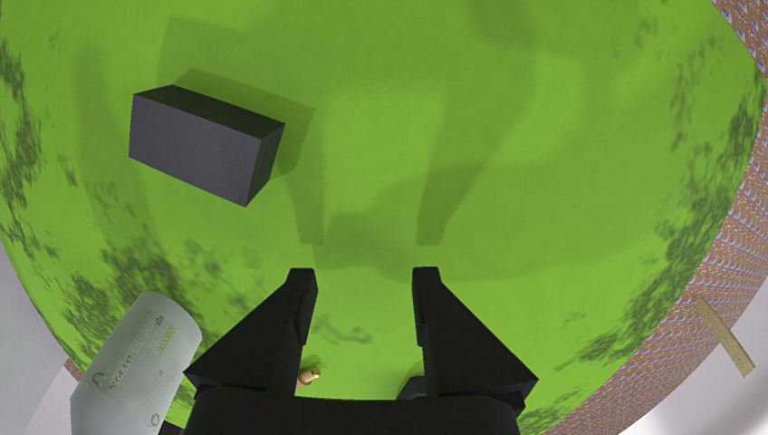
Distance of the bottle from the gripper fingertips in inches?
Answer: approx. 5.4 inches
Move the jaws to point at the plug near (307, 377): how far each way in inches?
Answer: left by 1.6 inches, down by 3.5 inches
My fingers vs the block: how far apart, left to right in inches?
Answer: left by 2.0 inches
In this picture, pixel (148, 71) is left of the gripper or right?
Answer: left
